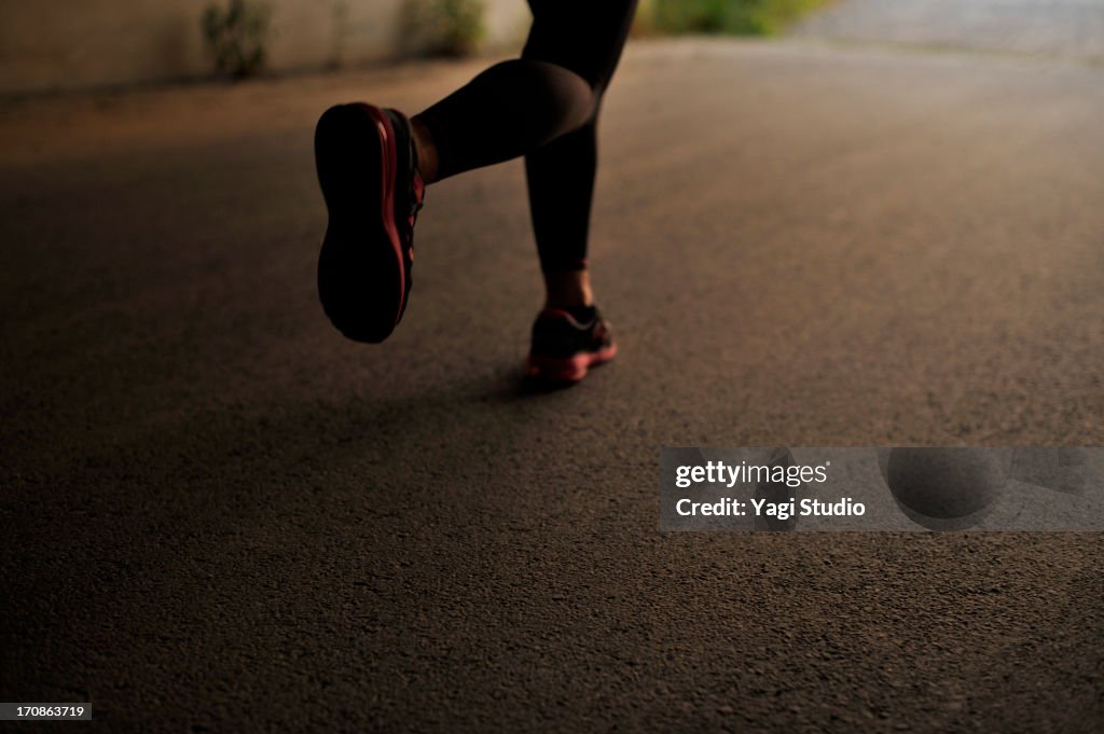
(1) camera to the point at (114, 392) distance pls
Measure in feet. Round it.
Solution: About 7 ft
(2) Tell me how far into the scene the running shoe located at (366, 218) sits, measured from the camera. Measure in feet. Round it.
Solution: About 6 ft
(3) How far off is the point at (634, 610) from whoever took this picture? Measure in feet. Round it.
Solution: About 6 ft
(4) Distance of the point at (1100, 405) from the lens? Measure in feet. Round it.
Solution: About 7 ft
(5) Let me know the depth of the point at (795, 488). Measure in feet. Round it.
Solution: About 6 ft
